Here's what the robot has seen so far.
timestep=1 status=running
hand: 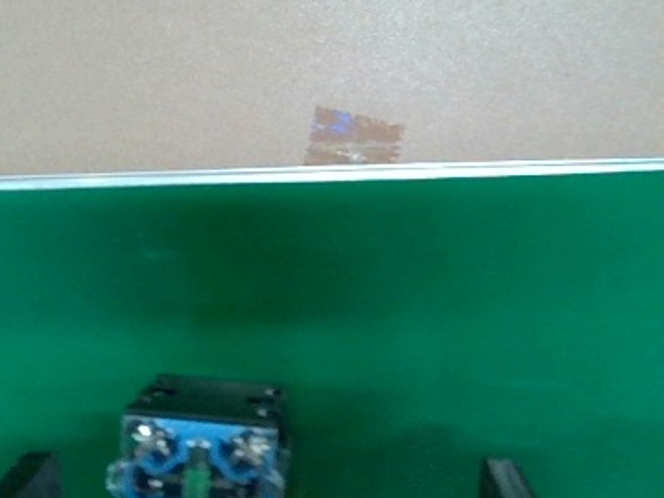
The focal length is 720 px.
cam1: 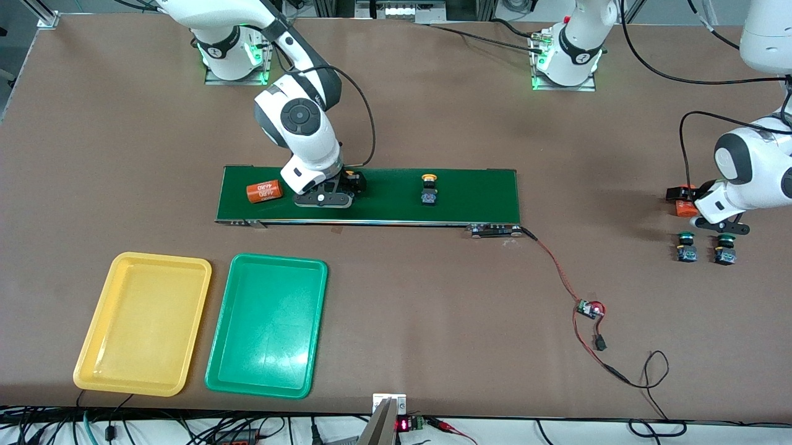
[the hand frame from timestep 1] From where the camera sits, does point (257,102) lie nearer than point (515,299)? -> no
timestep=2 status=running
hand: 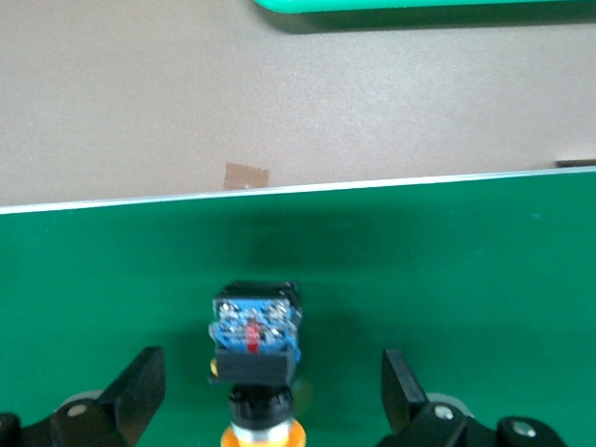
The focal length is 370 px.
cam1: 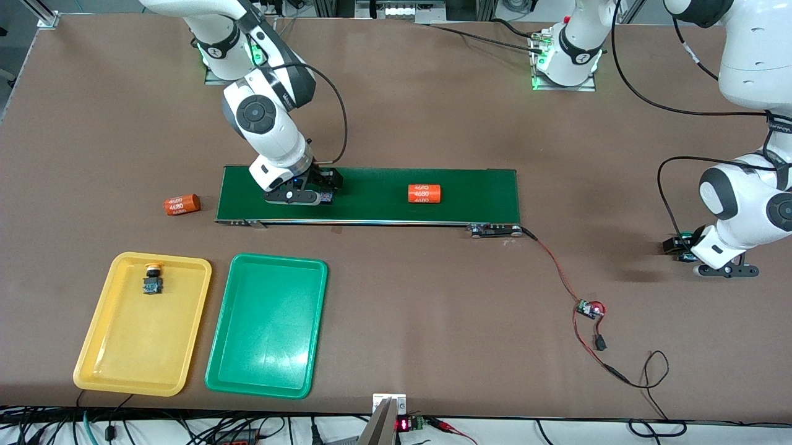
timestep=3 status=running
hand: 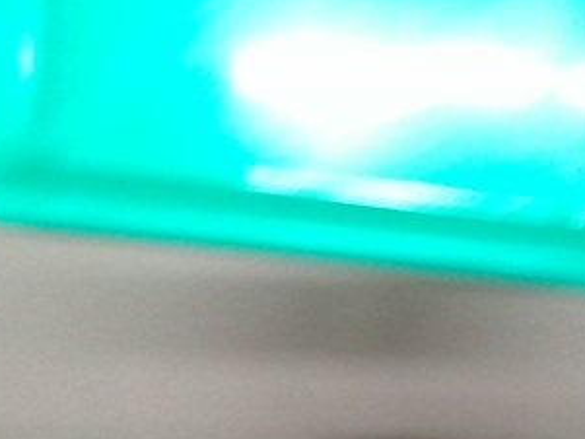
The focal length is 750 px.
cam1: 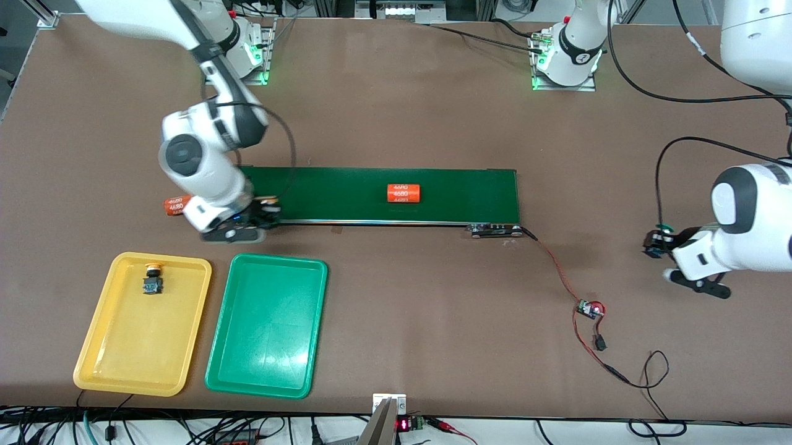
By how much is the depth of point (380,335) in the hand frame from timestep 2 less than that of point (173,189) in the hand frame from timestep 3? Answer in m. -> 0.087
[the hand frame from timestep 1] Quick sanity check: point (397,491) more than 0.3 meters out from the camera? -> no
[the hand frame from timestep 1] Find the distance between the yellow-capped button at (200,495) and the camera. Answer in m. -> 0.147
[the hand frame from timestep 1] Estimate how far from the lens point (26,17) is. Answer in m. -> 0.226
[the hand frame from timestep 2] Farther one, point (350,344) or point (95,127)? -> point (95,127)
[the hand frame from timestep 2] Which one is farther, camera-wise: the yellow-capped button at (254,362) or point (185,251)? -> point (185,251)
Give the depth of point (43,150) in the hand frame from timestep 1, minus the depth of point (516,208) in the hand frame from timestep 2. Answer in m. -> 0.076
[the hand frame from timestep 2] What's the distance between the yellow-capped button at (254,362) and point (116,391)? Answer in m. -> 0.048
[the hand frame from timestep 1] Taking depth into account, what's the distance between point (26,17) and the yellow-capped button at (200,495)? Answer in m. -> 0.165
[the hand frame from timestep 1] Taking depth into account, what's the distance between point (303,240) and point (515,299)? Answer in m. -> 0.050
